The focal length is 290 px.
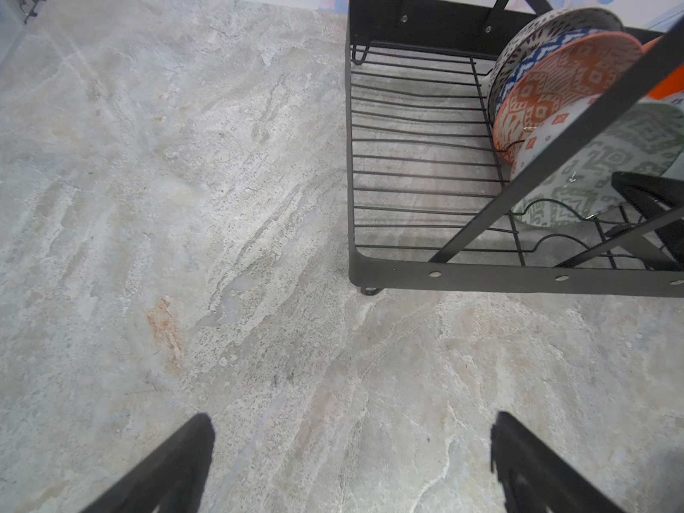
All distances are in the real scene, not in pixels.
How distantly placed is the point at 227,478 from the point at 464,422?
16.9 cm

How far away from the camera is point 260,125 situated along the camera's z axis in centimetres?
30.0

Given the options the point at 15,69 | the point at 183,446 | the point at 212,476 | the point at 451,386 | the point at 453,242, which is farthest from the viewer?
the point at 15,69

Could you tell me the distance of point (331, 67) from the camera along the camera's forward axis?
0.342 m

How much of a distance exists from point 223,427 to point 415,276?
0.537ft

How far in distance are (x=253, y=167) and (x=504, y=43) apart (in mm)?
323

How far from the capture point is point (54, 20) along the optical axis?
0.329 meters

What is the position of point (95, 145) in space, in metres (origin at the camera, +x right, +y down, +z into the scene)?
(-0.225, -0.095, 0.274)

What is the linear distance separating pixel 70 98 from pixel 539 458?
42.8 centimetres

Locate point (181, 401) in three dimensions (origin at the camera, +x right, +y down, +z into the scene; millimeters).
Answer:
(-111, 94, 203)

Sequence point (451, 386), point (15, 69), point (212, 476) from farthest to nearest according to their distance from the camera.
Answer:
point (15, 69), point (451, 386), point (212, 476)

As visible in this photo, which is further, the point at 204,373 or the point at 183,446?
the point at 204,373

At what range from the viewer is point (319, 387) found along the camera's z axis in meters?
0.213

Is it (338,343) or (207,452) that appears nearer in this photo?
(207,452)

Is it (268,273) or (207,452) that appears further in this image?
(268,273)

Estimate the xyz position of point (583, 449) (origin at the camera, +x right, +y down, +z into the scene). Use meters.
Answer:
(0.186, 0.139, 0.210)

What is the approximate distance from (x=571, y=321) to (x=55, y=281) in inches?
16.76

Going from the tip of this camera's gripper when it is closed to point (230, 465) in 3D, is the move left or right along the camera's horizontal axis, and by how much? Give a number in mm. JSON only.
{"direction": "left", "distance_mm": 77}

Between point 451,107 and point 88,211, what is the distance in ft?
1.231

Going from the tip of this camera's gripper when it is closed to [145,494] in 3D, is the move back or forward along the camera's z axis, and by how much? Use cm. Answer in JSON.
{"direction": "back", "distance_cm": 2.9}

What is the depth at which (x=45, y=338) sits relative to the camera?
0.211 m

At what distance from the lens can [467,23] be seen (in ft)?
1.062

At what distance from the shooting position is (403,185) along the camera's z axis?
28.7cm

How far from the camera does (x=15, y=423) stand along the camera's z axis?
0.192m

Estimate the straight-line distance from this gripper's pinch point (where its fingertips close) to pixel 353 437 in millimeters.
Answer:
128

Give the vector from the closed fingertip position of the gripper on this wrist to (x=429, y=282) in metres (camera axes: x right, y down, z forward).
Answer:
(0.060, -0.034, 0.112)

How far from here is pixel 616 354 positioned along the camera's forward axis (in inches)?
9.46
